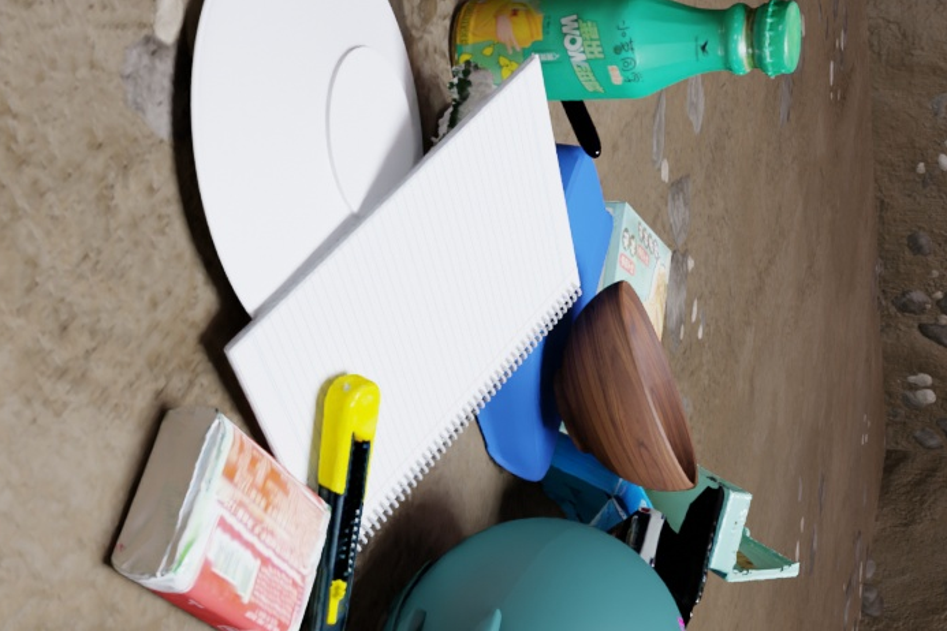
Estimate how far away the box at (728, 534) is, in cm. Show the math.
Endpoints: (698, 470), (779, 578)
True size ≈ 11.6 cm
Size in the image = √((779 − 698)² + (578 − 470)²) = 135 px
Focal length ≈ 1250 px
Distance = focal length × true size ÷ size in the image = 1250 × 11.6 ÷ 135 = 107.4 cm
